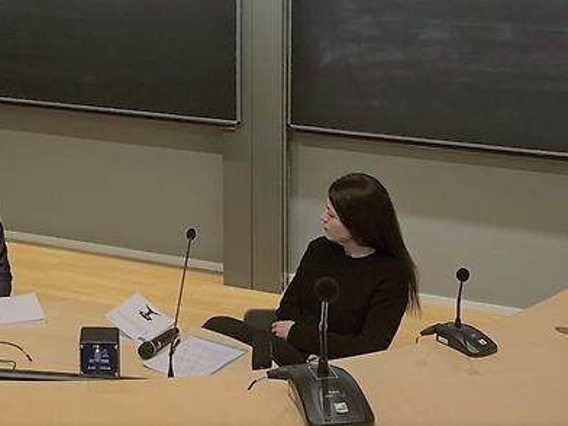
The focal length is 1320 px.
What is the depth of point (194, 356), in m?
4.191
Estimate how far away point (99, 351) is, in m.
4.000
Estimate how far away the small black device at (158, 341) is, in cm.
423.8
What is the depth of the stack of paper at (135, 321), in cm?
437.7
